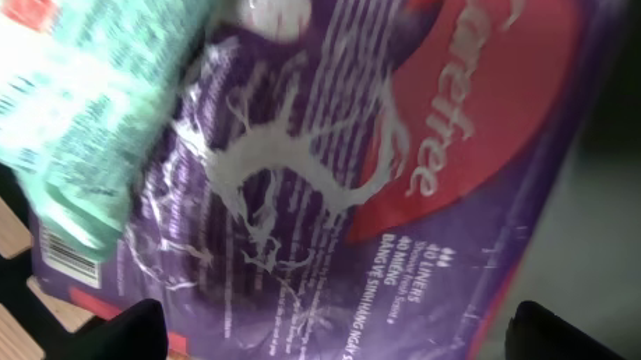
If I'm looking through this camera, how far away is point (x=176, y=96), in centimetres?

8.9 cm

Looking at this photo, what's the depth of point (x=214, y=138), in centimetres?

8.9 cm

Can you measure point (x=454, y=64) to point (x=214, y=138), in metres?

0.047 m

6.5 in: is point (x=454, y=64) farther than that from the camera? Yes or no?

No

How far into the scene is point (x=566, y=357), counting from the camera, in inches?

2.8 in

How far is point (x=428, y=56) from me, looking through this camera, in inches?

3.1 in

